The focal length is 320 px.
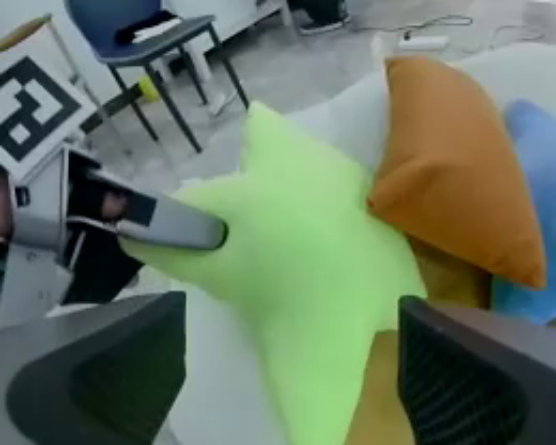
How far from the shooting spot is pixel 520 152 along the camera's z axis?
1.172 ft

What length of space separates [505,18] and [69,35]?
234.6 cm

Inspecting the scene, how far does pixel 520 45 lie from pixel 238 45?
6.421 ft

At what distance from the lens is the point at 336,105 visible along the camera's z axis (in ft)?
1.865

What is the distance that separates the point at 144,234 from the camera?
18.9 cm

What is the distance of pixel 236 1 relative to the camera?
5.465 feet

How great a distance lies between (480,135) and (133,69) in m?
2.069

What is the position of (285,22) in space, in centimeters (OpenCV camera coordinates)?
(4.4, -144.5, 205.4)

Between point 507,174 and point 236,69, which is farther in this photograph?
point 236,69

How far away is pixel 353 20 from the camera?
5.684ft

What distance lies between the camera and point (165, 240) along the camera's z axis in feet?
0.658

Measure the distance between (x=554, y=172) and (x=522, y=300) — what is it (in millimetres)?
152

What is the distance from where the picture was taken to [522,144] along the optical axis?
14.30 inches

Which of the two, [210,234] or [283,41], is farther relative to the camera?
[283,41]

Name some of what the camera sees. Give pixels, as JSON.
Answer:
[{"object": "green star", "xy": [304, 251]}]

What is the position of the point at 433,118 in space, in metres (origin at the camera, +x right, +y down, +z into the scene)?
(0.159, -0.101, 0.296)

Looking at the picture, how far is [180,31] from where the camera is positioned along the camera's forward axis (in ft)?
3.195

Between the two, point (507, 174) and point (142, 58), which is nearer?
point (507, 174)
